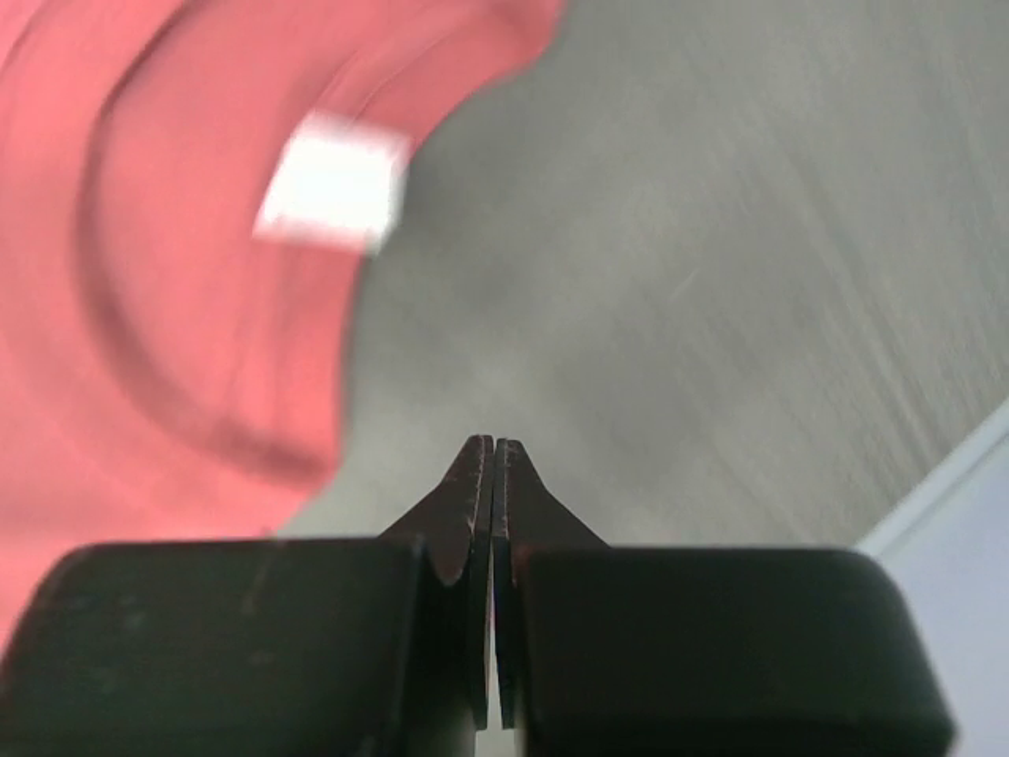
Work out the camera-relative left/right, up/down and forward/back move that takes the tag at (335, 193) to the spot where the cloth at (169, 343) is. [centimeters] No need to be exact.

left 5, down 4, back 0

Robot gripper fingers open to 2 cm: is the tag at (335, 193) narrow enough to fit between them?

No

